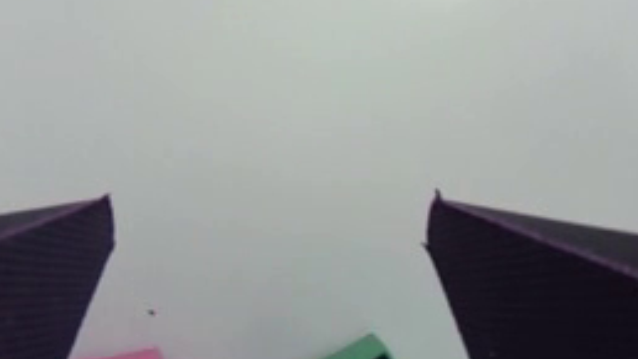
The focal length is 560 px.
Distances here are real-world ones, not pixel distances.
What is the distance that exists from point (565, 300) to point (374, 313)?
11.3 cm

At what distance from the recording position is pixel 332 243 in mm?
179

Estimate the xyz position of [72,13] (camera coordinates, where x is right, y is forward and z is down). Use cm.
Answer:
(-8.1, 16.7, -5.3)

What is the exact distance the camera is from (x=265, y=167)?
0.18 metres

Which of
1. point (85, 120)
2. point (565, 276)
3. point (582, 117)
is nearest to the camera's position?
point (565, 276)

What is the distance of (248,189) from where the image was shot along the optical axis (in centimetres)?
17.6

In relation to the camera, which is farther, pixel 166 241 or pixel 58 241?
pixel 166 241

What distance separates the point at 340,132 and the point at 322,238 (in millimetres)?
34

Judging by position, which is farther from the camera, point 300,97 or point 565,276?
point 300,97

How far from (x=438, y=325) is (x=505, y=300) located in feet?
0.33

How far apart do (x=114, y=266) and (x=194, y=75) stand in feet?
0.22

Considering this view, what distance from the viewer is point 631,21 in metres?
0.20

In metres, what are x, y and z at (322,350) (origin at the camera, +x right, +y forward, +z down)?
(0.002, 0.179, 0.056)

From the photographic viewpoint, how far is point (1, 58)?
0.16m

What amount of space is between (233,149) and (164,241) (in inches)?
1.43

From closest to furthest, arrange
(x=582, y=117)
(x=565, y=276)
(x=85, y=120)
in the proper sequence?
(x=565, y=276) → (x=85, y=120) → (x=582, y=117)

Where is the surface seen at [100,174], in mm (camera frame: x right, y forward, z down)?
(-69, 169, 0)

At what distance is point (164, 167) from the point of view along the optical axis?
0.17 metres

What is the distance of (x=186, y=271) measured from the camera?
0.17m

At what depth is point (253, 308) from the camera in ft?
0.58

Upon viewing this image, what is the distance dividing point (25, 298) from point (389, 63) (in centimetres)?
13.6

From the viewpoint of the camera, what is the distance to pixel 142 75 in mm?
171

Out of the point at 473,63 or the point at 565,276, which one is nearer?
the point at 565,276
